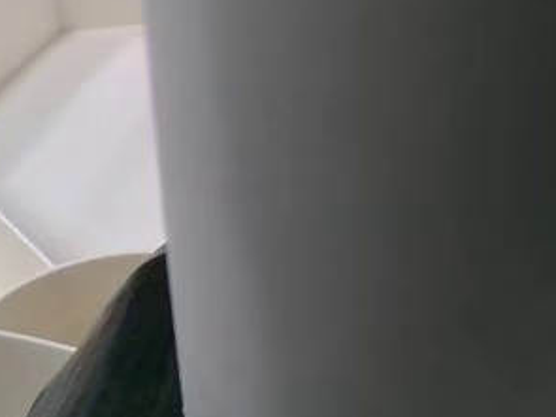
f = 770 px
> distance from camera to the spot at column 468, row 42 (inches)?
About 1.6 in
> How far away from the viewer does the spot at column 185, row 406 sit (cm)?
About 6.3 cm
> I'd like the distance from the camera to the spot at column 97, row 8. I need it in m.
About 0.274 m
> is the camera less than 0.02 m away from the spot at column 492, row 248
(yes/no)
No
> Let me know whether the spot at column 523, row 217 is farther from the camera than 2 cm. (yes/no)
Yes
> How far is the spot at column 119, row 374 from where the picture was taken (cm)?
About 6.6 cm
